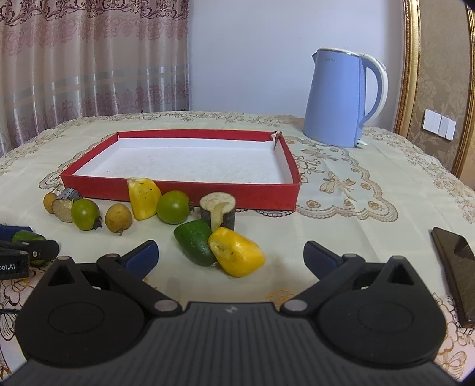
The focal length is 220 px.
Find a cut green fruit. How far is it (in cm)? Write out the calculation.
Location: (192, 235)
Edge pixels: (186, 222), (212, 265)
Size in pixels = √((212 − 186)² + (265 − 222)²) = 50 px
True size ≈ 4.1 cm
Distance from the camera = focal length × true size / size in pixels = 220 × 4.1 / 50 = 18.0 cm
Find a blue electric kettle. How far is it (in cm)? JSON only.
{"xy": [335, 117], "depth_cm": 44.6}
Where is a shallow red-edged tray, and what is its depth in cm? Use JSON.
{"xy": [241, 164], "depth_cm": 34.7}
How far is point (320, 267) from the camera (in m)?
0.107
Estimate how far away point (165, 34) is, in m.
1.059
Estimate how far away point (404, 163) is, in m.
0.410
